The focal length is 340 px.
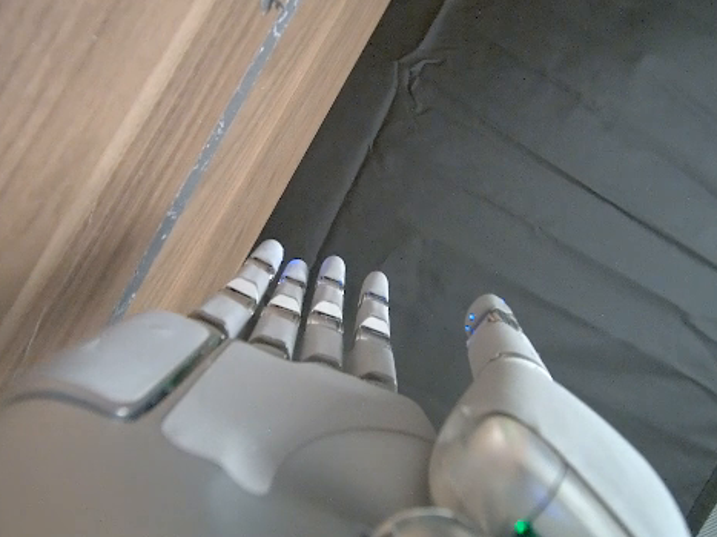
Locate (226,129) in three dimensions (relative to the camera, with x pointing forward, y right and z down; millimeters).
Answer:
(253, -98, -94)

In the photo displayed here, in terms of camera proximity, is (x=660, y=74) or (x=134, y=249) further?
(x=660, y=74)

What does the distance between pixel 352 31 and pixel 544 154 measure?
0.332 metres

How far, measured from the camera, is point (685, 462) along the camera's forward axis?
0.570 meters

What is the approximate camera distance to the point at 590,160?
545 mm

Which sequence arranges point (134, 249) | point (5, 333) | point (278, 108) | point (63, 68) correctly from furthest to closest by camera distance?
point (278, 108) > point (134, 249) > point (5, 333) > point (63, 68)

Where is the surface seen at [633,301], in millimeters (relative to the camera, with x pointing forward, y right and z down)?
(554, 439, 50)

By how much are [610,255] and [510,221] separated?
17.0 cm

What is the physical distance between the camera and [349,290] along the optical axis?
518 millimetres

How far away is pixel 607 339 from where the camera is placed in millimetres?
552

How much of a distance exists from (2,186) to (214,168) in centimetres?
15.4

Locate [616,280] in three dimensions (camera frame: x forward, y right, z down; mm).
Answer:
(551, 409, 18)

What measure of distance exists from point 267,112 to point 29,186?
0.698 ft

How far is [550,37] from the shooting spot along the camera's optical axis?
54.2cm

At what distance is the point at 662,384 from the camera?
1.843ft

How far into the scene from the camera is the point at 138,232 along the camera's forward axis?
214 millimetres

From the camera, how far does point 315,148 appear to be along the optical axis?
20.32 inches

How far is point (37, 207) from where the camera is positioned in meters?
0.138

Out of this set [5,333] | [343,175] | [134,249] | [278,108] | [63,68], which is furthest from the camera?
[343,175]

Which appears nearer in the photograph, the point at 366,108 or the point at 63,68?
the point at 63,68

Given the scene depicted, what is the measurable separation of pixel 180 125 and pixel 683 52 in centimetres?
74.0

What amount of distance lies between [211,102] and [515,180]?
0.463 meters

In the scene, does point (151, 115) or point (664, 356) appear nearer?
point (151, 115)
